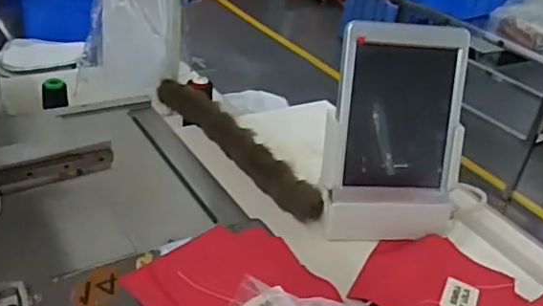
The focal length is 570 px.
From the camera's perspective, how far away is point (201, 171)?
0.757 metres

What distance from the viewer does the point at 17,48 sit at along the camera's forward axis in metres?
1.601

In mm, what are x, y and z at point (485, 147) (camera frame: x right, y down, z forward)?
(868, -22, 2380)

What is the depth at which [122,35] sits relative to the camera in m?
1.007

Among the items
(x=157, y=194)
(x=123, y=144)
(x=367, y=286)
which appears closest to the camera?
(x=367, y=286)

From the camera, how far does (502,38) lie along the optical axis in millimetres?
2186

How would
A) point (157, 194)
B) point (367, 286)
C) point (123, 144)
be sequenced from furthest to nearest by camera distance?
1. point (123, 144)
2. point (157, 194)
3. point (367, 286)

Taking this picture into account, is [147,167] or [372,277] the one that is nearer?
[372,277]

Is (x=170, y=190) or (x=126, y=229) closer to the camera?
(x=126, y=229)

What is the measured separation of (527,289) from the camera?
2.164 feet

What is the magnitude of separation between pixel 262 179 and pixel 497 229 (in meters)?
0.302

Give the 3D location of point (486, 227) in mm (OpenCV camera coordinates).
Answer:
(272, 94, 742)

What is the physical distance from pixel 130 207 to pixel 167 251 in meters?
0.104

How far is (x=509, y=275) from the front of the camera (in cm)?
67.6

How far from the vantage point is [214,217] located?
2.227ft

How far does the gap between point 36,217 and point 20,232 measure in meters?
0.026

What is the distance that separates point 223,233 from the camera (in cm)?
63.6

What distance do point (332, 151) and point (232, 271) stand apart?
0.605ft

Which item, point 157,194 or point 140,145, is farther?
point 140,145

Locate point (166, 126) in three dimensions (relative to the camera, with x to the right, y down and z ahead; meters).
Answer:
(-0.155, -0.039, 0.833)

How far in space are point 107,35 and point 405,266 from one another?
66.2 cm

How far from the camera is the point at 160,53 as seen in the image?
3.400 feet

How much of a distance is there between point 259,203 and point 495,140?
1.848 meters
